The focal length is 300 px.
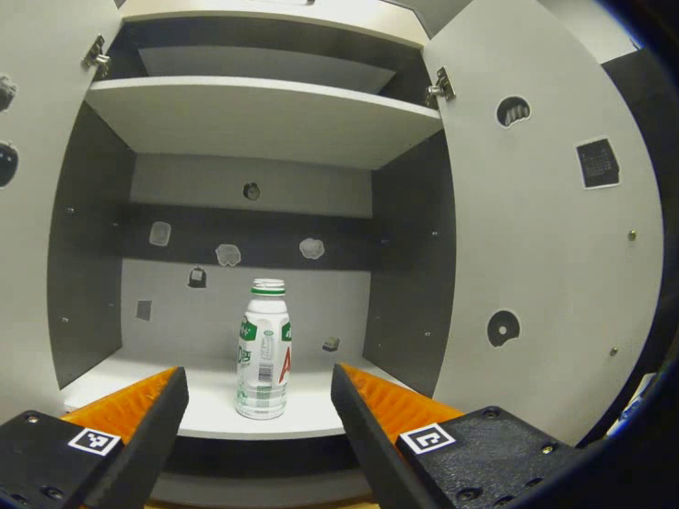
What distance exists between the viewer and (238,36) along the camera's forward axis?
0.32m

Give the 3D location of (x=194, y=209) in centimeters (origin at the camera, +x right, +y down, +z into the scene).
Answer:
(-26.4, -9.4, 48.8)

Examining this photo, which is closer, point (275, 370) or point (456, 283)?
point (275, 370)

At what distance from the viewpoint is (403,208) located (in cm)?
49.8

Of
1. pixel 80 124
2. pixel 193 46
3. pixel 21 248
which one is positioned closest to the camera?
pixel 21 248

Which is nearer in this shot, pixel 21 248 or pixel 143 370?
pixel 21 248

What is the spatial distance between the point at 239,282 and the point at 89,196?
0.31 metres

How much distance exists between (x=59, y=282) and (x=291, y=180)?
17.75 inches

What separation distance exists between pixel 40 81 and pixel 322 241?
533 mm

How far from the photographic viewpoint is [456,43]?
28.1cm

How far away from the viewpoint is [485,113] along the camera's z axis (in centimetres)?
27.6

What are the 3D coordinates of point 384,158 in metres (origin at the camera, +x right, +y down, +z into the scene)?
(0.093, -0.201, 0.531)

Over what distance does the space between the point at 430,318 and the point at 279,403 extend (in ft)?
0.78

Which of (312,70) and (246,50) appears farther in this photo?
(312,70)

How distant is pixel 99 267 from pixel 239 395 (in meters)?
0.31

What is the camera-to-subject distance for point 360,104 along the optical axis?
0.33 meters

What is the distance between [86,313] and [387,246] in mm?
522

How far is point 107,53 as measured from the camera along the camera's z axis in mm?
208

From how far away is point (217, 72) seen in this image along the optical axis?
0.42 m

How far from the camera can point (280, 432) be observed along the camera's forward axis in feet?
0.92

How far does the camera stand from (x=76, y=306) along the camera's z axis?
0.887ft

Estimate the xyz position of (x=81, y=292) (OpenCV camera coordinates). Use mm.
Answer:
(-345, 71, 287)

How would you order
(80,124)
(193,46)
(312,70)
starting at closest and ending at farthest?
(80,124)
(193,46)
(312,70)
